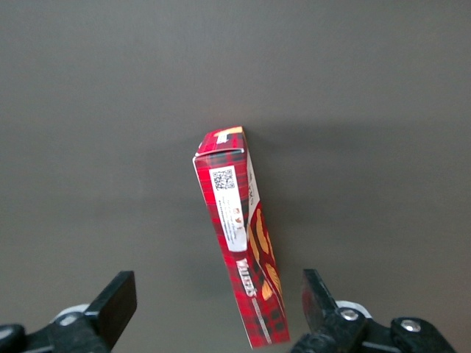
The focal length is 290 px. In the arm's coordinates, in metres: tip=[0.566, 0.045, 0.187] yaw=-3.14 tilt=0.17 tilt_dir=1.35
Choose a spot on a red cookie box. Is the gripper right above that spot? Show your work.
Red cookie box: at (239, 235)
Going straight down, the gripper lands at: (225, 212)
Error right in the picture ≈ 0.012 m
Error up in the picture ≈ -0.021 m
Picture right, in the arm's axes = (cos(yaw), sin(yaw)) = (cos(-3.14), sin(-3.14)) = (-1.000, -0.002)
Picture up, in the arm's axes = (-sin(yaw), cos(yaw)) = (0.002, -1.000)
Move = error right · picture right + error up · picture up = 0.012 · (-1.000, -0.002) + (-0.021) · (0.002, -1.000) = (-0.012, 0.021) m
New position = tip + move = (0.566, 0.045) + (-0.012, 0.021) = (0.554, 0.066) m
Distance to move = √((-0.012)² + 0.021²) = 0.024 m
Lined up (within 0.02 m)? 0.024 ≥ 0.02, so no
